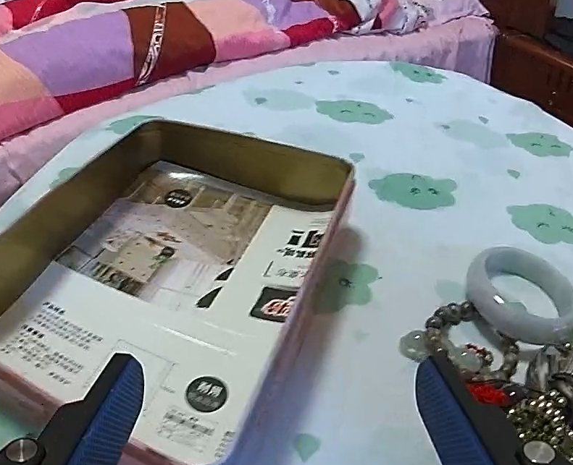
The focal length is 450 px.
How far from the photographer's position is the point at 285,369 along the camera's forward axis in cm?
17.6

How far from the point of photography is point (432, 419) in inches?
3.95

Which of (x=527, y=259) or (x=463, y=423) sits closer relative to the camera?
(x=463, y=423)

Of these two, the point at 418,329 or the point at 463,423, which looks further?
the point at 418,329

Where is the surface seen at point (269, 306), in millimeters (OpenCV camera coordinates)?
(-9, 38, 226)

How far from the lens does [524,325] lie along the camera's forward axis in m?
0.199

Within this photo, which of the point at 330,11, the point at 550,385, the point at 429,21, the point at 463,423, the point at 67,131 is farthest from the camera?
the point at 429,21

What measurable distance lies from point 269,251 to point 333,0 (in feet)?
3.509

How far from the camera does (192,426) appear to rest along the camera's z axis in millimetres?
171

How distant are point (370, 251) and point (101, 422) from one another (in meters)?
0.206

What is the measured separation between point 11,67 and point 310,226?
69.8 cm

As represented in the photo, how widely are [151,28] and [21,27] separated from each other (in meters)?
0.330

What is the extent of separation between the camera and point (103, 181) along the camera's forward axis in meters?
0.262

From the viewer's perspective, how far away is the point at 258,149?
0.278 m

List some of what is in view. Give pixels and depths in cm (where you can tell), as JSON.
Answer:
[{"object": "pale jade bangle", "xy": [480, 283]}, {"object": "patchwork quilt", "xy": [100, 48], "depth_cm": 73.4}, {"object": "open pink tin", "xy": [332, 207]}]

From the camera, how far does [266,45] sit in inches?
36.91

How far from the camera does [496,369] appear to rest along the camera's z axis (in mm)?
199

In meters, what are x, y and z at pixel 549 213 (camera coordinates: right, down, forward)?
(0.199, -0.015, 0.295)
